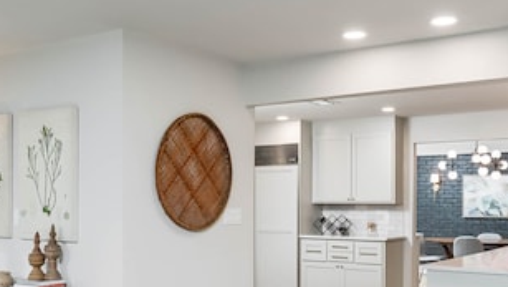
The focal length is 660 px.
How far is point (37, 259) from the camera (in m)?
4.16
